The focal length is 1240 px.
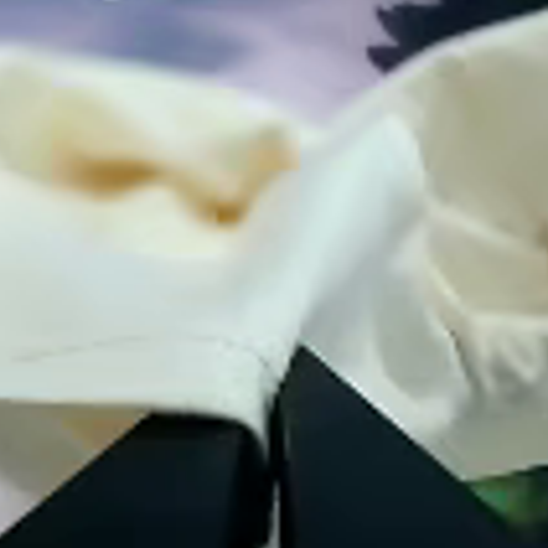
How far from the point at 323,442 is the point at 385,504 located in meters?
0.016

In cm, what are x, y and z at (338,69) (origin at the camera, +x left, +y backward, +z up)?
(-5.7, -108.3, 17.9)

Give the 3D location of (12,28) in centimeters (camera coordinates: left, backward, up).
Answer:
(21.3, -100.3, 20.1)

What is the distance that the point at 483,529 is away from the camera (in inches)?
4.75

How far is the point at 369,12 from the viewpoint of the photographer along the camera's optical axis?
1.149 metres

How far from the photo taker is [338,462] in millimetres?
136

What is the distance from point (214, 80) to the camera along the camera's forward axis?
103.1 cm

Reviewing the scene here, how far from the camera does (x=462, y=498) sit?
12.6cm

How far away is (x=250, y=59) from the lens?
3.479ft

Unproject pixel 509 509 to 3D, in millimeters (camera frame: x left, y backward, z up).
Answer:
(-158, -848, -158)

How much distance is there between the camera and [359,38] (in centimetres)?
112.1

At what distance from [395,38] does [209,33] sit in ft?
0.595

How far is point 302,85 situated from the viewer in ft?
3.466

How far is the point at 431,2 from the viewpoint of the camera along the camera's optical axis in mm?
1186
